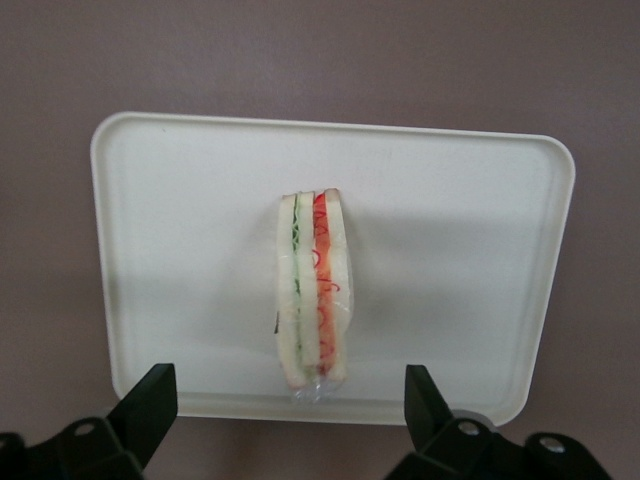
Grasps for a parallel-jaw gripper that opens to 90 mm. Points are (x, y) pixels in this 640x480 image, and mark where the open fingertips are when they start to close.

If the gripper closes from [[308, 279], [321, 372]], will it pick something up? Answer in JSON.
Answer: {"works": false, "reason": "slips"}

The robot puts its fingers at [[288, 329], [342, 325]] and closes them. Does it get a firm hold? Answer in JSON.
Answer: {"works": false, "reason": "too_narrow"}

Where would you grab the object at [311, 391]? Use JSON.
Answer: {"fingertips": [[264, 331], [365, 323]]}

